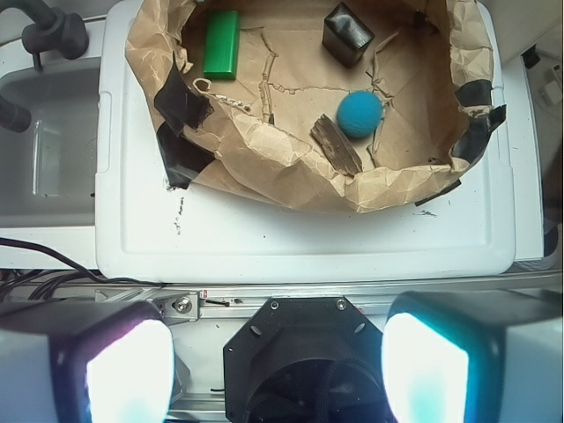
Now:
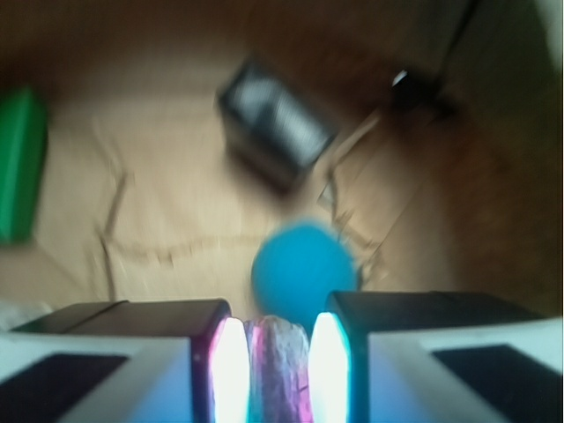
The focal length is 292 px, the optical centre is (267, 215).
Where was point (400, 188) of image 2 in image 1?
[409, 70]
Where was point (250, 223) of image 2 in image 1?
[330, 81]
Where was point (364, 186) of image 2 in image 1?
[389, 68]
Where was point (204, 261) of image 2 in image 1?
[309, 95]
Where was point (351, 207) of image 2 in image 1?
[381, 78]
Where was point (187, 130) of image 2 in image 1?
[303, 33]
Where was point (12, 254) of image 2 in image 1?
[226, 85]
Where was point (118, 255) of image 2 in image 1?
[272, 89]
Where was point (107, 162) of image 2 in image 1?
[266, 47]
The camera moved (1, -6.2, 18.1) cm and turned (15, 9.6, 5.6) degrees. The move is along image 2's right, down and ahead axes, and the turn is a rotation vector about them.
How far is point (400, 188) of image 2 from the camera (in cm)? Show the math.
In image 1: (409, 70)
Lens distortion: too large to triangulate
Depth ~ 15.0 cm
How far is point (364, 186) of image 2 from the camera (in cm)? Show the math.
In image 1: (389, 68)
Lens distortion: too large to triangulate
Depth ~ 14.9 cm
